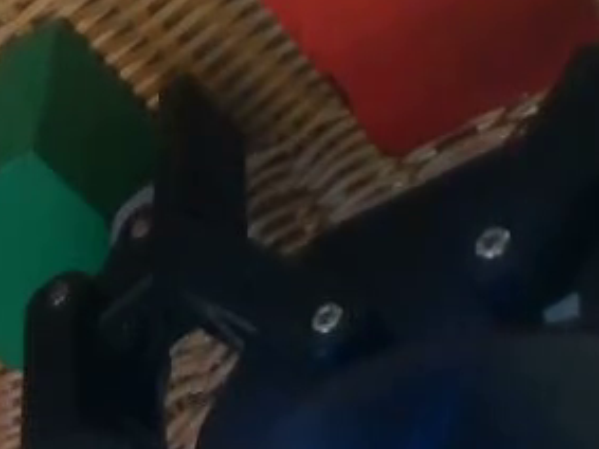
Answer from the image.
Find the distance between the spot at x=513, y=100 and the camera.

257 mm

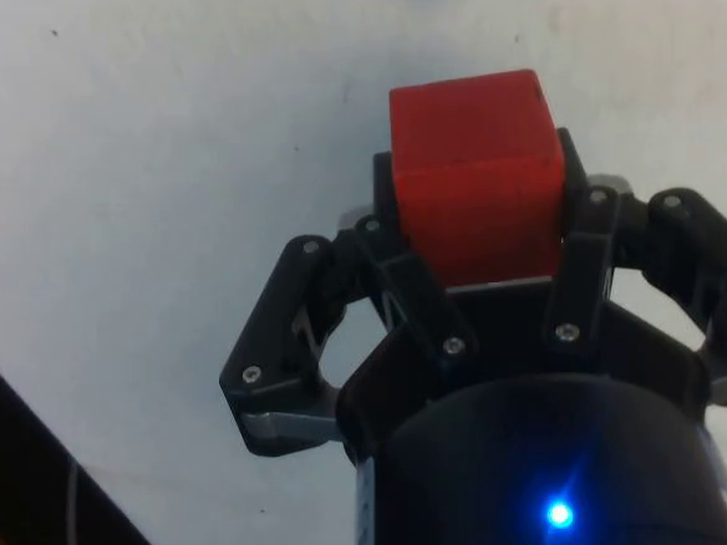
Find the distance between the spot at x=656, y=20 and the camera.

330 mm

